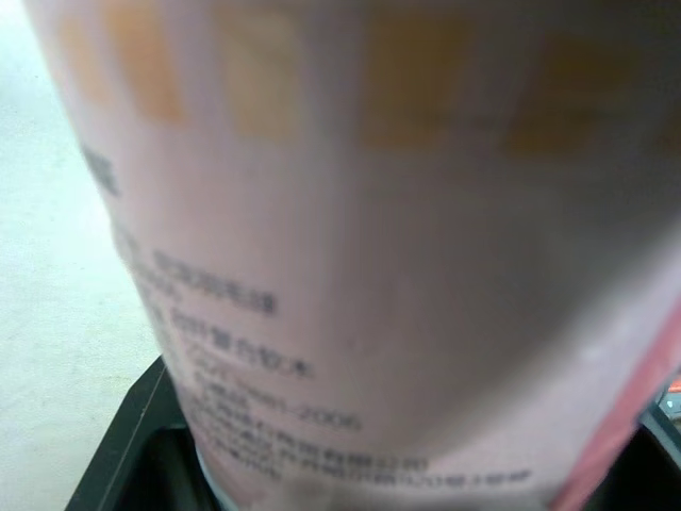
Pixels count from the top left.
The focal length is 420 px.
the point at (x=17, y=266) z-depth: 13.4 cm
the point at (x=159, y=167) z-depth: 6.5 cm
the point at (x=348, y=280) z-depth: 5.3 cm
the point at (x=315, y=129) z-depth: 5.3 cm
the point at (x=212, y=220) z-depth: 6.0 cm
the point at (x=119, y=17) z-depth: 6.6 cm
